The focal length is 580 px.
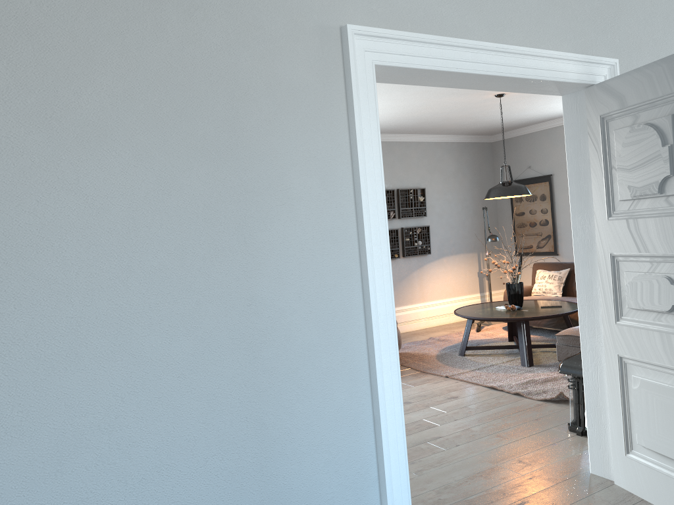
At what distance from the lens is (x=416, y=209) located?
8250 millimetres

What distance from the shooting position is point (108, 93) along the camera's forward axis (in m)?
1.77

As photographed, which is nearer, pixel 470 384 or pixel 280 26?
pixel 280 26

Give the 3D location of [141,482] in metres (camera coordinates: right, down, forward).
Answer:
(-0.60, 0.72, 1.79)

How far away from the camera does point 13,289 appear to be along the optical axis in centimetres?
163

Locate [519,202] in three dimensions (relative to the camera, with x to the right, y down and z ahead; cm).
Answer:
(270, -68, 863)

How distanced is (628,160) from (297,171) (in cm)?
165

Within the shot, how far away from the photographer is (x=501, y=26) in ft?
8.64

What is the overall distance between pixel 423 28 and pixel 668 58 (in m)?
1.07

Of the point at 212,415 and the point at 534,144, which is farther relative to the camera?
the point at 534,144

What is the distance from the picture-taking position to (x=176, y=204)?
187 centimetres

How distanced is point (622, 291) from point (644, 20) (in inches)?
59.8

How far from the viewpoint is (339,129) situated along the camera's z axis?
2187 mm

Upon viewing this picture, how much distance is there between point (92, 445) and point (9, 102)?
3.33 feet

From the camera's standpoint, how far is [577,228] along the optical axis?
3.14 m

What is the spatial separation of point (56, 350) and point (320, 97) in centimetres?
123

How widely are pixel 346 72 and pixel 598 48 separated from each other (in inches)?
61.7

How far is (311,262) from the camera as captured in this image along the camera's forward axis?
2.11 meters

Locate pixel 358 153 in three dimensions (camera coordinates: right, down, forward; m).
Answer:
(0.08, -0.36, 2.18)

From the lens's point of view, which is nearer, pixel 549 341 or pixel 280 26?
pixel 280 26

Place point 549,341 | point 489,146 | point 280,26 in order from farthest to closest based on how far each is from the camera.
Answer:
1. point 489,146
2. point 549,341
3. point 280,26

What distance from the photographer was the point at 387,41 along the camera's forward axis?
2.28m

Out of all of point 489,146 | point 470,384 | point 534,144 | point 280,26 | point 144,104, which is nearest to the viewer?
point 144,104
